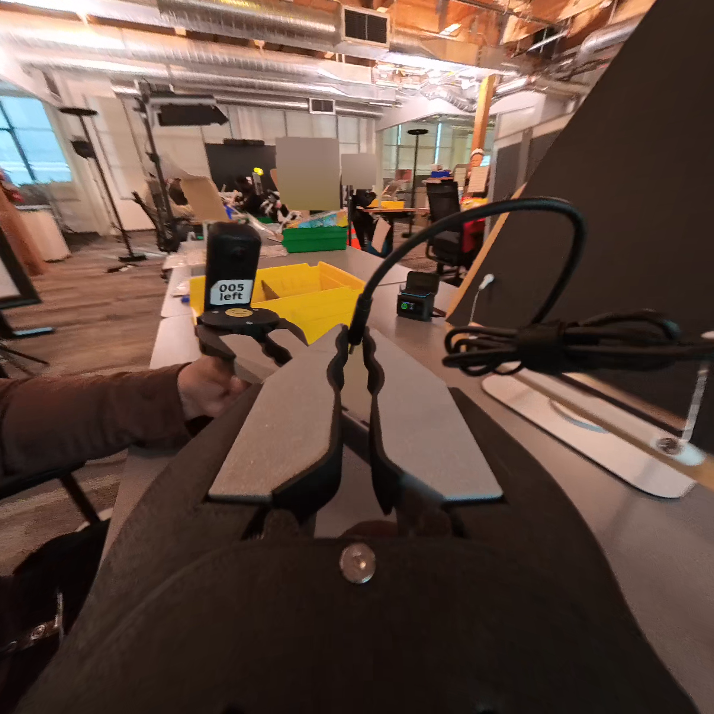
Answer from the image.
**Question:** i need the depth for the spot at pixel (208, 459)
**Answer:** About 0.071 metres from the camera.

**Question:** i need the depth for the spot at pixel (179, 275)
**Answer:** About 1.021 metres from the camera.

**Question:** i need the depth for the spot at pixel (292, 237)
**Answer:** About 1.287 metres from the camera.

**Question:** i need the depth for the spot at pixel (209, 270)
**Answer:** About 0.276 metres from the camera.

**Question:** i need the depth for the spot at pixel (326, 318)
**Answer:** About 0.539 metres from the camera.

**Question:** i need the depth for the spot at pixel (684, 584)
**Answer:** About 0.223 metres from the camera.

